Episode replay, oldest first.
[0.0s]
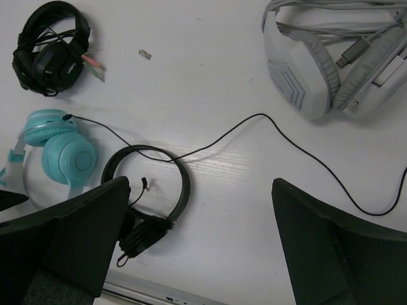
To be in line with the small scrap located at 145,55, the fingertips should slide 11 cm left.
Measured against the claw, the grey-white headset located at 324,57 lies right.
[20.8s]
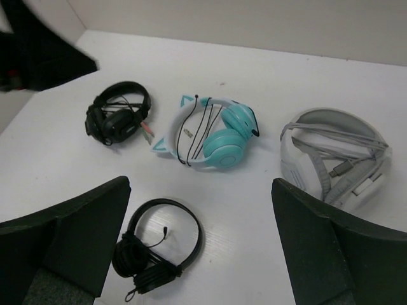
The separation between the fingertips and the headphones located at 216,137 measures 35 cm.
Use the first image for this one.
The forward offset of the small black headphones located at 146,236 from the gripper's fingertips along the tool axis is 5 cm.
